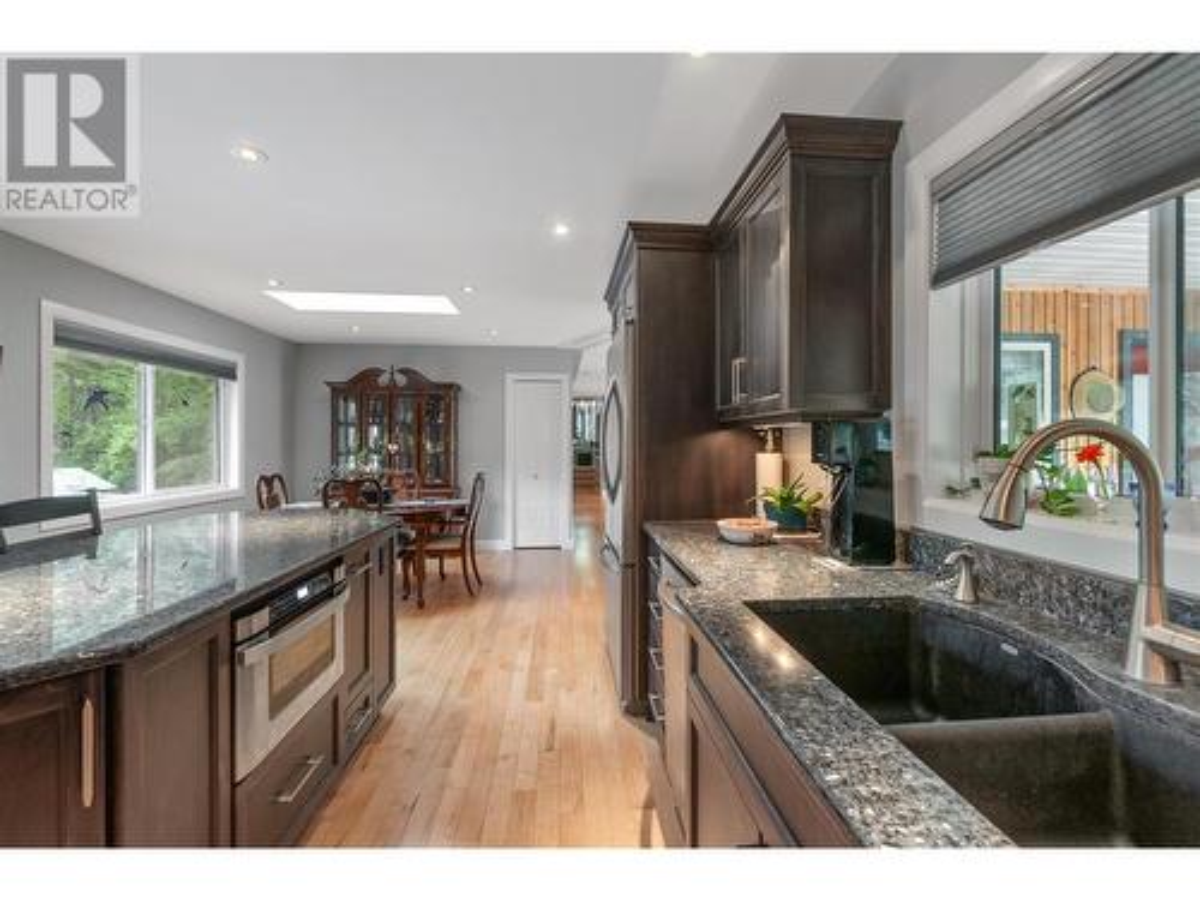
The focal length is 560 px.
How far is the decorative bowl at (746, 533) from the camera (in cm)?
214.6
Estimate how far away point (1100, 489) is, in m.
1.373
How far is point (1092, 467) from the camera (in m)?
1.376
